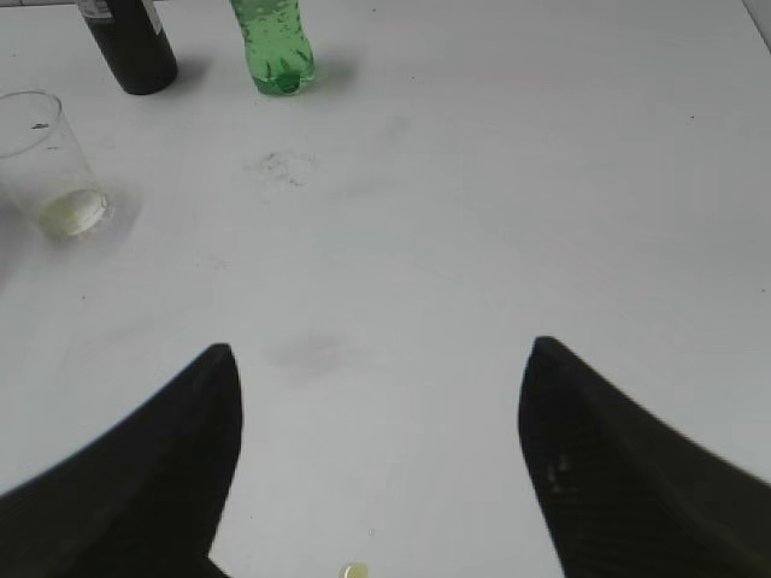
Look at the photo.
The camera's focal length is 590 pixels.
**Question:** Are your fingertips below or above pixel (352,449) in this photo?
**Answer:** above

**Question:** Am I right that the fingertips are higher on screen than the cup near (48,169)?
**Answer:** no

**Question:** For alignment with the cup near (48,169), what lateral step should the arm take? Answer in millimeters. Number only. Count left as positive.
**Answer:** 225

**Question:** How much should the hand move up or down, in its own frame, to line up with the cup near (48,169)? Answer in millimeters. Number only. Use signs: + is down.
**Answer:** 36

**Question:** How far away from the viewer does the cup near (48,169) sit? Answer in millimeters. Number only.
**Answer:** 412

